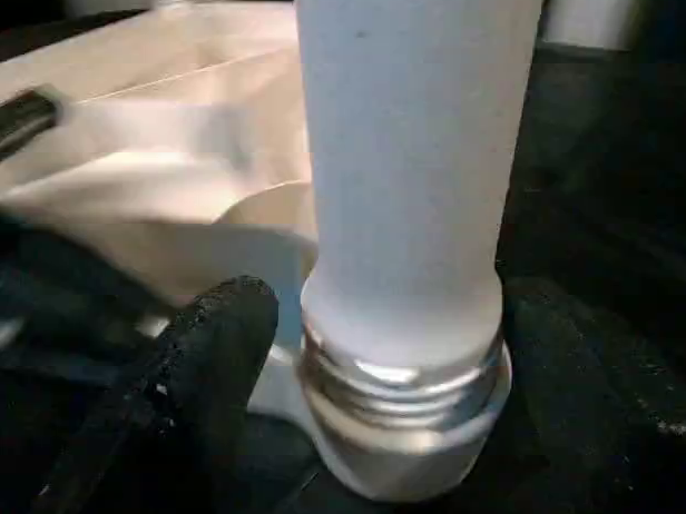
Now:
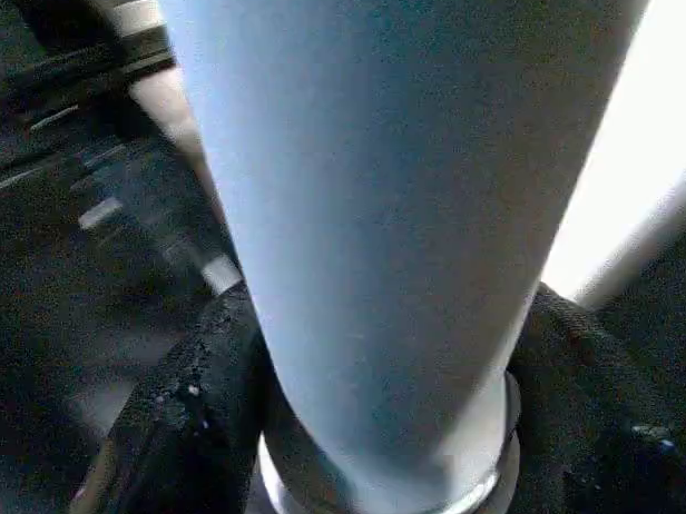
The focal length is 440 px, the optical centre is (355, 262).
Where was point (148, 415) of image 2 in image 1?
on the gripper
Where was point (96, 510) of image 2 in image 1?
on the gripper
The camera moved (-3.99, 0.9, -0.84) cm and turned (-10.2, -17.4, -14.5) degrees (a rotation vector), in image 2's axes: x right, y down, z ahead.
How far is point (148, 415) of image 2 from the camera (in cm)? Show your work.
Same point in image 1: it moves with the camera, so can't triangulate
Depth by eye ~ 6.0 cm
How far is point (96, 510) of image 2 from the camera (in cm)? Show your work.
Same point in image 1: it moves with the camera, so can't triangulate
Depth by eye ~ 5.2 cm
